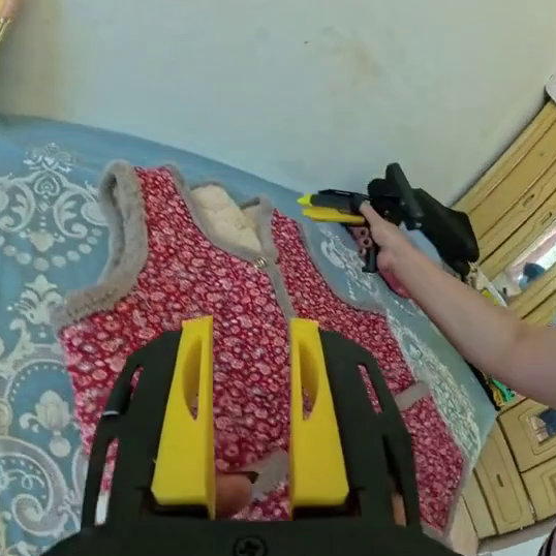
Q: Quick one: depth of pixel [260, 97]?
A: approx. 712 mm
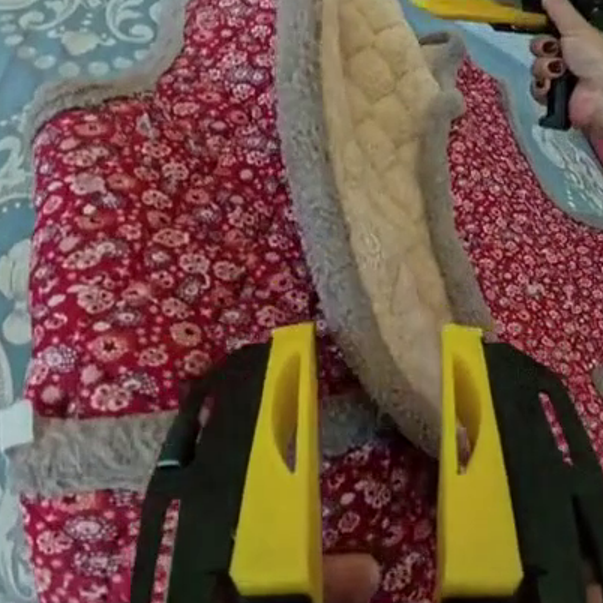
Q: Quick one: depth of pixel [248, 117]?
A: approx. 275 mm
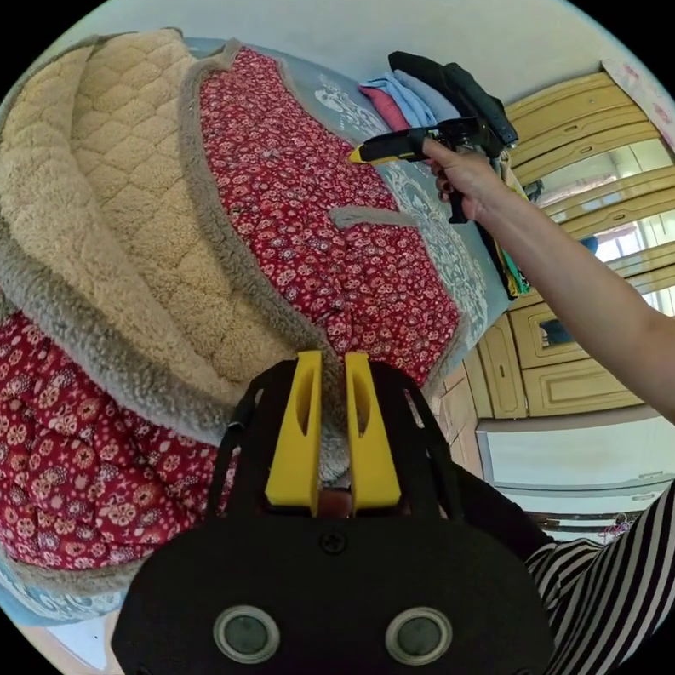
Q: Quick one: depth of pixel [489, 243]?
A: approx. 755 mm
